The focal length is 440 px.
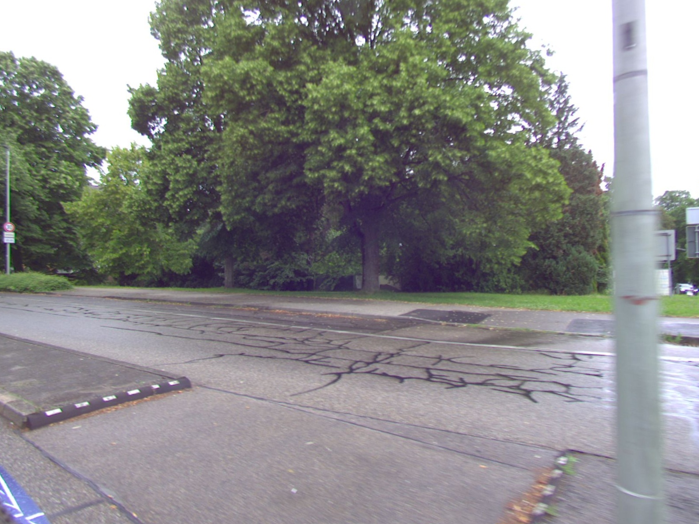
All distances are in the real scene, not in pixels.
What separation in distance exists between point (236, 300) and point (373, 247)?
621 cm

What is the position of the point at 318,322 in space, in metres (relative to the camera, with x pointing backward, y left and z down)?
(-12.31, 0.88, 1.66)

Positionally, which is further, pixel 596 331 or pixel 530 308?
pixel 530 308

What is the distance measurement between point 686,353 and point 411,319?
646cm

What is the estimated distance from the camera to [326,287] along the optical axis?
32.8 m

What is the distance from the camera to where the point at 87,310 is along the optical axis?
15197 mm

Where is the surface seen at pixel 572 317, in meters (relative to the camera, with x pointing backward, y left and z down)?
(-12.29, -6.25, 1.51)

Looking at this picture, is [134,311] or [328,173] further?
[134,311]

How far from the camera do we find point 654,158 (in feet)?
5.78

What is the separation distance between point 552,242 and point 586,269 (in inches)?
88.5

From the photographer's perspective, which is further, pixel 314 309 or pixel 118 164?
pixel 118 164

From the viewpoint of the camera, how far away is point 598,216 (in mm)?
24413

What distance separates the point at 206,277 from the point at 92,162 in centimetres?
1458

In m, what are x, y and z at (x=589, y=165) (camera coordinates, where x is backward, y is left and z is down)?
(-26.90, -14.71, -5.73)

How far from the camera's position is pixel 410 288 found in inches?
1147

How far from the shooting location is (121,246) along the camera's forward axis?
3165cm

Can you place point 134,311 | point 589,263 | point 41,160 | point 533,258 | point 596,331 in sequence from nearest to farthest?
point 596,331 < point 134,311 < point 589,263 < point 533,258 < point 41,160

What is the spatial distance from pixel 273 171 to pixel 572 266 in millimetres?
16868

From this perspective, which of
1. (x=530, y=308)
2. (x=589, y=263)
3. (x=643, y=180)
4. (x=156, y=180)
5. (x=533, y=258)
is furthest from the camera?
(x=533, y=258)

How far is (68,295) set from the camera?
938 inches

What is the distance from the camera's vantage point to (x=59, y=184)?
3491 cm

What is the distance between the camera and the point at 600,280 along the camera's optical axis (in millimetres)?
26389

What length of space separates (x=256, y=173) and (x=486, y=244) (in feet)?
35.2
